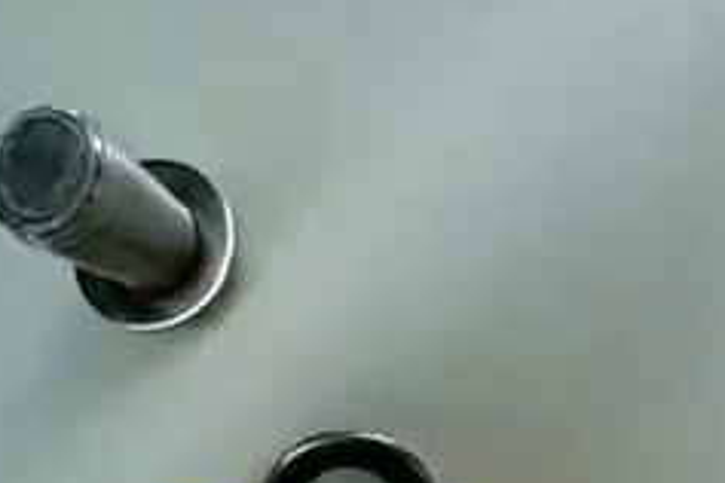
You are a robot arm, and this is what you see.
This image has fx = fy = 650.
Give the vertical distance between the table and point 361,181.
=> It's 0.0 centimeters up.
